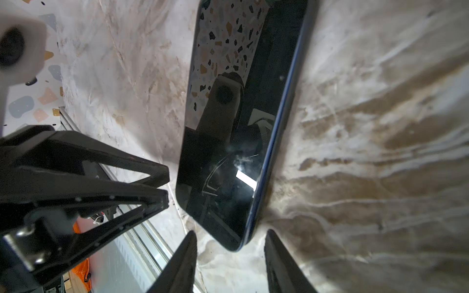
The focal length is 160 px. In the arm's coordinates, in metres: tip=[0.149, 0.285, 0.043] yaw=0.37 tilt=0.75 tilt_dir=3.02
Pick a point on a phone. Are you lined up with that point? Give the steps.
Phone: pixel (251, 40)
Where the gripper would land if it went straight down: (245, 225)
Gap right in the image: about 0.002 m
Gap up in the image: about 0.104 m
Image right, in the arm's axes = (cos(yaw), sin(yaw)) = (cos(0.37), sin(0.37)) = (0.932, 0.362)
Image up, in the arm's axes = (-sin(yaw), cos(yaw)) = (-0.362, 0.932)
Move = gap right * image right + gap up * image up = 0.002 * (0.932, 0.362) + 0.104 * (-0.362, 0.932) = (-0.036, 0.098) m
New position = tip + move = (0.149, 0.285) + (-0.036, 0.098) = (0.113, 0.383) m
Length of the move = sqrt((-0.036)^2 + 0.098^2) = 0.104 m
Lined up (within 0.02 m)? 0.104 >= 0.02, so no
